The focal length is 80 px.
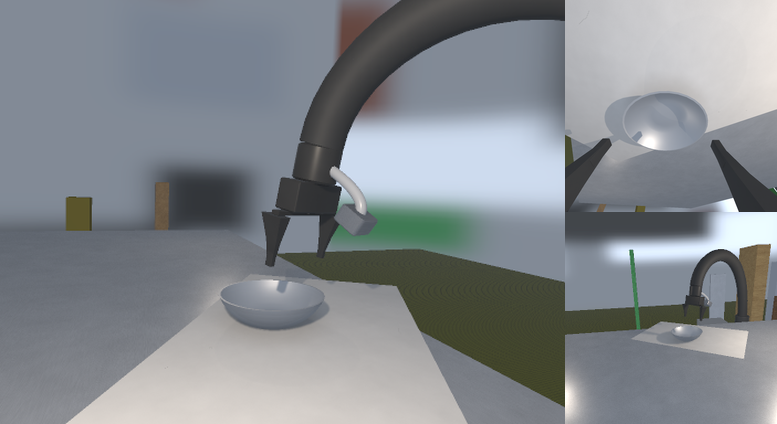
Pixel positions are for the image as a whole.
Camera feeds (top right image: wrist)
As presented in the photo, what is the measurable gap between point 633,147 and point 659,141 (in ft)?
0.366

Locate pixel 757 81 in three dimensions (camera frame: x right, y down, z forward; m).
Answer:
(0.159, -0.046, 0.156)

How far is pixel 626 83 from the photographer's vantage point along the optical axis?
0.152 m

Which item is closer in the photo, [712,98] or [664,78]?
[664,78]

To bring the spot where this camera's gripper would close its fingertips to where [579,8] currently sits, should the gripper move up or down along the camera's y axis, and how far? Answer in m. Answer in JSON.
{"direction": "up", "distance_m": 0.156}

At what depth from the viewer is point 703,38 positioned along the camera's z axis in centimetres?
11.9

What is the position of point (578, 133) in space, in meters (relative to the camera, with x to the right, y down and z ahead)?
(-0.244, 0.074, 0.223)

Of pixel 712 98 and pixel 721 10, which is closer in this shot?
pixel 721 10

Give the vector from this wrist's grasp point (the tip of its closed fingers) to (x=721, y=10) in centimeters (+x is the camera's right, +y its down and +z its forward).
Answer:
(7.3, -15.8, 1.2)

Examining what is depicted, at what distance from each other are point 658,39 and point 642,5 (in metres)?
0.036

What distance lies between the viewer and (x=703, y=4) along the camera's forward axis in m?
0.101

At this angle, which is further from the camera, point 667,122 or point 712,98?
point 667,122

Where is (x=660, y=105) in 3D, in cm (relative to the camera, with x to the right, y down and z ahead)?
(-2.2, -0.2, 17.5)

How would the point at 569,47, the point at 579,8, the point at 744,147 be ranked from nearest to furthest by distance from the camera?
the point at 579,8 → the point at 569,47 → the point at 744,147

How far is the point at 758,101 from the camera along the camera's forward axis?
181 millimetres

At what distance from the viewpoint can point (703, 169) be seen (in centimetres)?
37.7

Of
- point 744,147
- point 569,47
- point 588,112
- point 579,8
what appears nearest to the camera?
point 579,8

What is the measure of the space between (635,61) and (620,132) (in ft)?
0.611

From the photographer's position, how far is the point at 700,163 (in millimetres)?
344

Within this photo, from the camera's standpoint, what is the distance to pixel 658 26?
0.364ft

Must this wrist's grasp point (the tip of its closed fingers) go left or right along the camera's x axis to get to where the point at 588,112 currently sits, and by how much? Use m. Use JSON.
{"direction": "left", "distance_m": 0.171}

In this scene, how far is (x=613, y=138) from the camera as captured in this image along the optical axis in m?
0.239

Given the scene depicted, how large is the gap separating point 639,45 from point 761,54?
0.188 meters

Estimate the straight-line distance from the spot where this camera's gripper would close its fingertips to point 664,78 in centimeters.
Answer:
10.5

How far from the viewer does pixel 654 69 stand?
5.52 inches

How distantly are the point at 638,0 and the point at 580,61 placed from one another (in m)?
0.122

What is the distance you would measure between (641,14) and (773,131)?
0.400 meters
